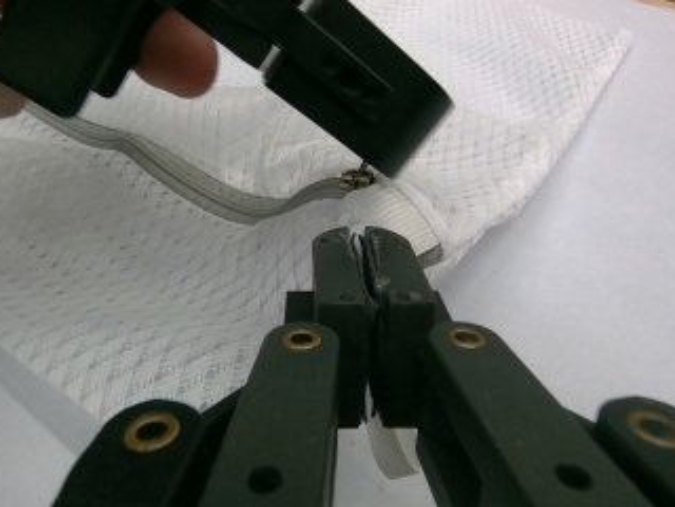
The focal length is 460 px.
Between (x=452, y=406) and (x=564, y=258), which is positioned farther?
(x=564, y=258)

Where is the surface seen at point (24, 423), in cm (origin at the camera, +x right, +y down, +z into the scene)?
(-9.2, 5.0, 13.2)

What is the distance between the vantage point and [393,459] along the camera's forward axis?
0.09 metres

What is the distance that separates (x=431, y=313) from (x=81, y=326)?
0.12m

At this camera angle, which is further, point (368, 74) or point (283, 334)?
point (368, 74)

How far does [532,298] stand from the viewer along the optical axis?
0.16 meters

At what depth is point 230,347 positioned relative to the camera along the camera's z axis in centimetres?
14.1

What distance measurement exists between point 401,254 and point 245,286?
83 millimetres

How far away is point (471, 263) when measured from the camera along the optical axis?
0.17 m

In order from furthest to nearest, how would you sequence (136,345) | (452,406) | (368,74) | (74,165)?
(74,165), (136,345), (368,74), (452,406)

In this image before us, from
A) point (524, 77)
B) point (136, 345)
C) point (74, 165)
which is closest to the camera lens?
point (136, 345)

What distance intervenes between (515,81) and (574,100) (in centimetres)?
3.3

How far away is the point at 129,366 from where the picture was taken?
133 mm

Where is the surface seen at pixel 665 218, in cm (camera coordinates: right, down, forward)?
(13.7, -1.5, 19.3)

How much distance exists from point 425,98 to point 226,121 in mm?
145

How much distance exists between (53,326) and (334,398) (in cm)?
13.1

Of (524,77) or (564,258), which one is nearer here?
(564,258)

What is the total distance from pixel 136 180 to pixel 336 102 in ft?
0.42

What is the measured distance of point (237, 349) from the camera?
140mm

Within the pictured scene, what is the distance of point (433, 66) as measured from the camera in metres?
0.27

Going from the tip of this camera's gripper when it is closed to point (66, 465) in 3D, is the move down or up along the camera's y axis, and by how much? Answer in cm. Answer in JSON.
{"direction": "down", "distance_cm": 5.2}

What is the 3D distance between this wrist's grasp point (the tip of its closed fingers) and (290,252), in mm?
60

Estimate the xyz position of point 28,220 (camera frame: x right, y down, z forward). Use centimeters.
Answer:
(-12.5, -1.3, 18.2)

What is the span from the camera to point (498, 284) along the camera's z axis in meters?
0.17

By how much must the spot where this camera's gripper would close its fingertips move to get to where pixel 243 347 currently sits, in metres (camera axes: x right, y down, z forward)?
(-0.036, 0.023, 0.029)

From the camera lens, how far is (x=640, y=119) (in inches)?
9.46

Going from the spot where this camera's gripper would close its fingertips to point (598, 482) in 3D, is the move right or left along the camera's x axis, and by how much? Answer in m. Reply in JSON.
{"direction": "right", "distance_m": 0.019}
